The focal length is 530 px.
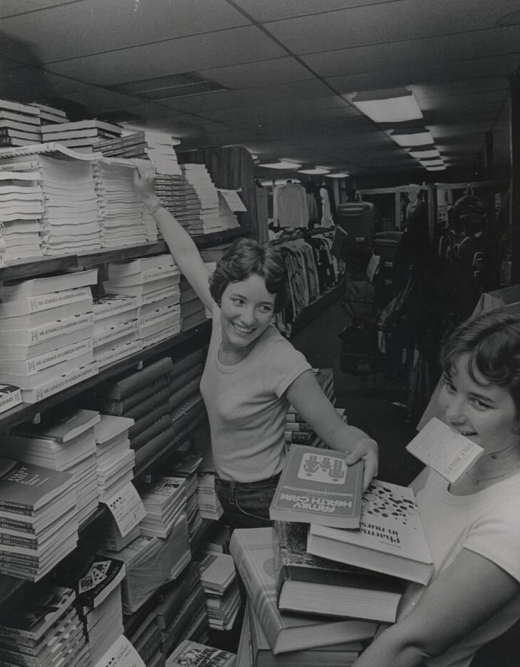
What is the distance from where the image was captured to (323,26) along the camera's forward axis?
202 cm

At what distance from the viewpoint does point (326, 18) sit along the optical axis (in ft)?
6.34

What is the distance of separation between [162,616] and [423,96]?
3.13 metres

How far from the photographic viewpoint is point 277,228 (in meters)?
8.09

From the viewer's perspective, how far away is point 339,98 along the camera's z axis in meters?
3.31

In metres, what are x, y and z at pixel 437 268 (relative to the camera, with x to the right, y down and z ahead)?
(1.16, -0.42, 3.43)

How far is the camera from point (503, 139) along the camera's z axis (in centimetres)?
535

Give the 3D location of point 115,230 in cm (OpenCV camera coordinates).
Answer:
(-51, -36, 185)

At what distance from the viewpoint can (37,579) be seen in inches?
53.2

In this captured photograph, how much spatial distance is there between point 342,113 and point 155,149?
218cm

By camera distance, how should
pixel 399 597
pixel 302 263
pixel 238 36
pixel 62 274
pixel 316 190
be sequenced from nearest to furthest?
pixel 399 597
pixel 62 274
pixel 238 36
pixel 302 263
pixel 316 190

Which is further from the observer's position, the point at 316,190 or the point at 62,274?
the point at 316,190

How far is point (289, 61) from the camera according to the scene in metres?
2.50

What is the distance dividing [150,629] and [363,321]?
3.28m

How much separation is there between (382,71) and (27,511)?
8.51ft

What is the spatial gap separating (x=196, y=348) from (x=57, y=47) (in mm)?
1424

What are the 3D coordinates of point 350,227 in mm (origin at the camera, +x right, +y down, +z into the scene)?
(875, -1026, 5086)

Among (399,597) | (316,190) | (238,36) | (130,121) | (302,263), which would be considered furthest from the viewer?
(316,190)

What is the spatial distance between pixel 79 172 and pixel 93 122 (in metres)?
0.36

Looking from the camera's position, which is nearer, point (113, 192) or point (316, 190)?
point (113, 192)

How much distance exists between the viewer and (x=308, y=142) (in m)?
5.16

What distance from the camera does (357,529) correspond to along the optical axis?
1.04m
